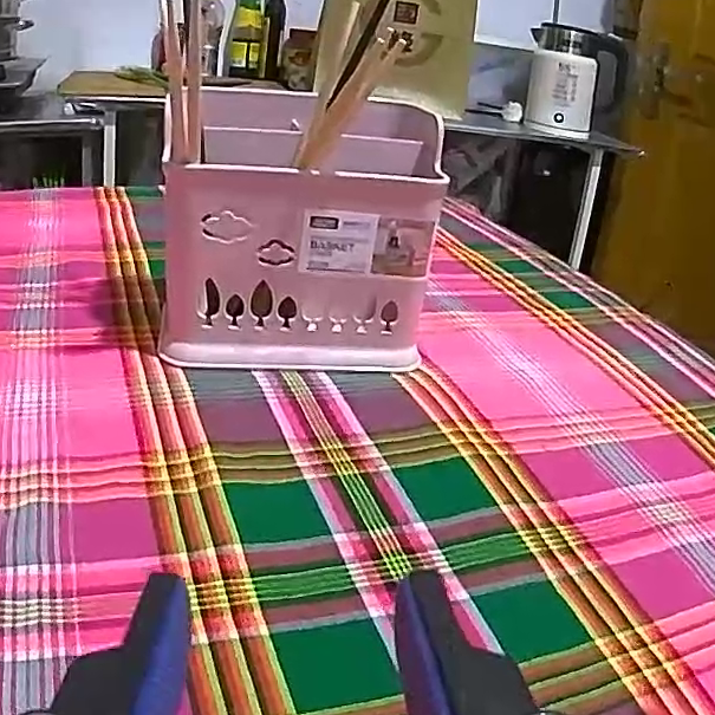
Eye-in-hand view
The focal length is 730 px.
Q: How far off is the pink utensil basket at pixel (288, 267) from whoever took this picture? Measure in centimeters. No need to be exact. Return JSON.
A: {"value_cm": 37}
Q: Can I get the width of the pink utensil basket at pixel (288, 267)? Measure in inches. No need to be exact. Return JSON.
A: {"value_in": 5}
